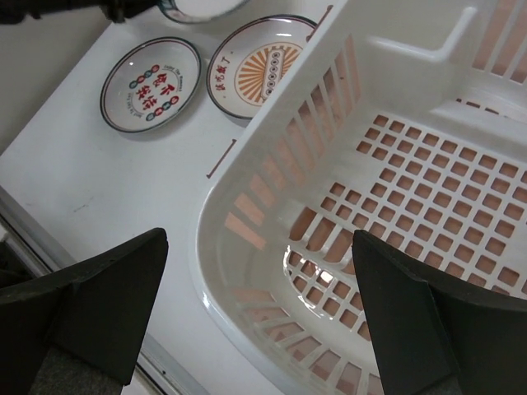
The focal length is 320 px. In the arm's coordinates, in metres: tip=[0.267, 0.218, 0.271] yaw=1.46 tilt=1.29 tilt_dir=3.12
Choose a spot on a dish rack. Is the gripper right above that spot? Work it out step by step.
Dish rack: at (390, 135)
Spot straight below the gripper: (329, 294)
Offset right in the picture ≈ 0.092 m
Offset up in the picture ≈ 0.190 m
Picture right, in the arm's axes = (cos(yaw), sin(yaw)) = (cos(1.46), sin(1.46)) = (0.111, 0.994)
Picture up, in the arm's axes = (-sin(yaw), cos(yaw)) = (-0.994, 0.111)
Move = offset right × picture right + offset up × picture up = 0.092 × (0.111, 0.994) + 0.190 × (-0.994, 0.111) = (-0.179, 0.113) m
New position = tip + move = (0.267, 0.218) + (-0.179, 0.113) = (0.088, 0.331) m
Length of the move = √((-0.179)² + 0.113²) = 0.212 m
Lined up (within 0.02 m)? 0.212 ≥ 0.02, so no
